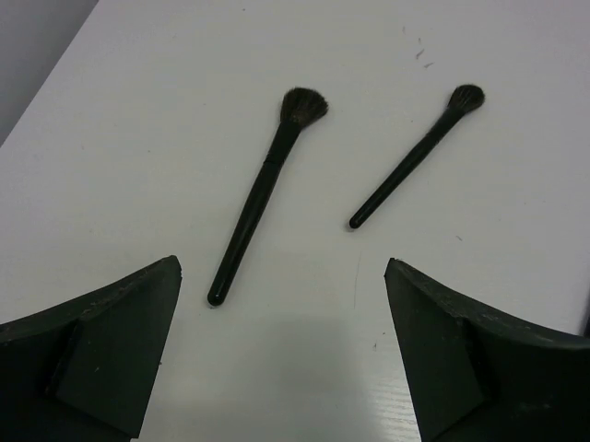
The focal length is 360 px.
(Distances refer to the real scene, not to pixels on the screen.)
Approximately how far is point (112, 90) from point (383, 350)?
31.4cm

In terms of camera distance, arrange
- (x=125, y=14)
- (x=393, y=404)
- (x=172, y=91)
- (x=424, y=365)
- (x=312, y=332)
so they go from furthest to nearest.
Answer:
(x=125, y=14) > (x=172, y=91) > (x=312, y=332) > (x=393, y=404) > (x=424, y=365)

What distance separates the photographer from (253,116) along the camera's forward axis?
30.2cm

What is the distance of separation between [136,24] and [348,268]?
1.140 ft

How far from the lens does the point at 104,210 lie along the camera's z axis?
0.26 m

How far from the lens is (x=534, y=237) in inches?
9.30

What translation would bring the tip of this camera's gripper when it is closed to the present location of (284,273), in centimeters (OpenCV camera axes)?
(-0.2, 1.4, 8.0)

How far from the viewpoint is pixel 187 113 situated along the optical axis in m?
0.31

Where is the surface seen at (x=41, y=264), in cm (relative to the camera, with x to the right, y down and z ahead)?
(-17.1, 2.9, 23.8)

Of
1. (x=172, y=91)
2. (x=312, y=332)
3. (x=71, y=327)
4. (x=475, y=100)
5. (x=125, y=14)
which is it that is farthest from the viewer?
(x=125, y=14)

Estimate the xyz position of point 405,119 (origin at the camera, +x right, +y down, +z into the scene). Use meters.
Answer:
(0.087, -0.084, 0.294)

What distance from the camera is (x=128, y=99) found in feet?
1.04

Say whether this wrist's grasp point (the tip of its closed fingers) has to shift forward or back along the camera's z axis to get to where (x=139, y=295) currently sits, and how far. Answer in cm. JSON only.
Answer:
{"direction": "back", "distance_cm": 3.6}

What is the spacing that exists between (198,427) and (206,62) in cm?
30.4

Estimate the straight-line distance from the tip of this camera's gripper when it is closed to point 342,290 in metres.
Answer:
0.08

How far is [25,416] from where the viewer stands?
0.224ft

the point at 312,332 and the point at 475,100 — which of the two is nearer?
the point at 312,332

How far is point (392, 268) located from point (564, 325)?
139 millimetres

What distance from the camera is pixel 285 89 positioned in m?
0.32

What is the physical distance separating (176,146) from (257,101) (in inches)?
3.13

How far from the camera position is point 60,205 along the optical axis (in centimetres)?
26.2

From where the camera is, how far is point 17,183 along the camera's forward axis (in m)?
0.27

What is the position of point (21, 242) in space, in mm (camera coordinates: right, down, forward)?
(-192, 15, 247)

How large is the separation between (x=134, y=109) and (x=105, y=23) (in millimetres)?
148

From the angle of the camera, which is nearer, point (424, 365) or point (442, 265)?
point (424, 365)

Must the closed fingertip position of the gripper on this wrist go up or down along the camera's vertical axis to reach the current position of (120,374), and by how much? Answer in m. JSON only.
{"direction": "down", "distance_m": 0.025}

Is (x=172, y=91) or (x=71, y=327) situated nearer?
(x=71, y=327)
